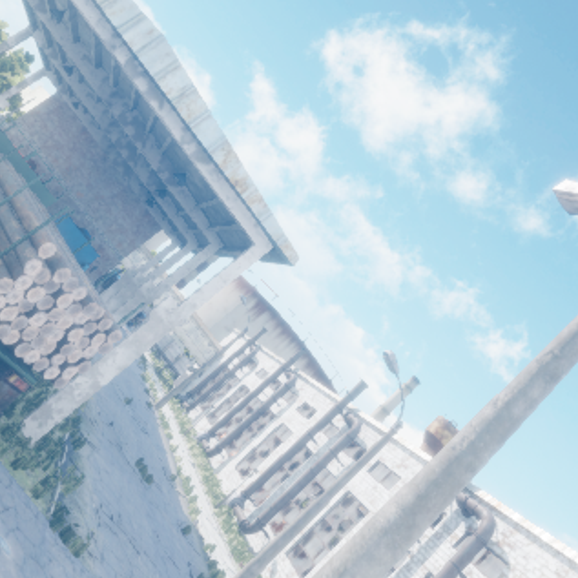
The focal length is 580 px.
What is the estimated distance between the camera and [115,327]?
12.3 metres

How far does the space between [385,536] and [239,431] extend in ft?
158

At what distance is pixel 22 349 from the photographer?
432 inches

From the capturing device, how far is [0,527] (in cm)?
1086

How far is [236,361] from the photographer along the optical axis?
2816 inches

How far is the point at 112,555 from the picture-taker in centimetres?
1545

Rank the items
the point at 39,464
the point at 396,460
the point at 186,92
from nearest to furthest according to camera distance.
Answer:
the point at 39,464 < the point at 186,92 < the point at 396,460

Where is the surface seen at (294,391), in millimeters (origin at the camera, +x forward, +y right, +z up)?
(54759, 164, -8486)

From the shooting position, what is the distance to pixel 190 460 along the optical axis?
43.0 metres

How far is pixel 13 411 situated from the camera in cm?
1535

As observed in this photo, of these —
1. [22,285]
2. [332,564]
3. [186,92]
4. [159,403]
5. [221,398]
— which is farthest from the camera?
[221,398]

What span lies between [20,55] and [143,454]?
2542 inches

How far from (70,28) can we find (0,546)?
16.3 m

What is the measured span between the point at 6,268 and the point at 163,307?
588 centimetres

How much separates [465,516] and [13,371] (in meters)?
25.4

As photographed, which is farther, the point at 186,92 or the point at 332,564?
the point at 186,92

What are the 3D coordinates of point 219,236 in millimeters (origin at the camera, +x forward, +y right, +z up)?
(23143, -2849, 2236)

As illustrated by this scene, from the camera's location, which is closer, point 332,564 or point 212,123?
point 332,564

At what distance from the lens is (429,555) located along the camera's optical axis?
101 ft

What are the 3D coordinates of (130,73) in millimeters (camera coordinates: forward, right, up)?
(14899, -4381, 5910)

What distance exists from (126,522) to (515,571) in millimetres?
17121

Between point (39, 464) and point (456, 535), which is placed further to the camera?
point (456, 535)

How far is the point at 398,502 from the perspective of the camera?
5863mm
